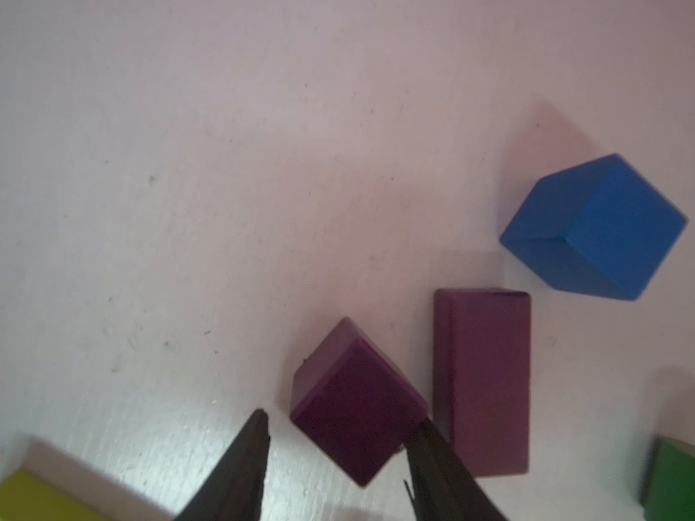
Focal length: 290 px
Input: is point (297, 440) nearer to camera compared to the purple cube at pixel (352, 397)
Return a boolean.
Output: false
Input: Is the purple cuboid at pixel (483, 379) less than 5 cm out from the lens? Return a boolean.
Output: false
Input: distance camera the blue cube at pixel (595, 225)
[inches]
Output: 3.6 in
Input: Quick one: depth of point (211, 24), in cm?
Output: 10.2 cm
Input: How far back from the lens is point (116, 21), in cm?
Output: 9.8 cm
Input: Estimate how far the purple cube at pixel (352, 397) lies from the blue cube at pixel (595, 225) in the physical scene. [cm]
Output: 8.7 cm
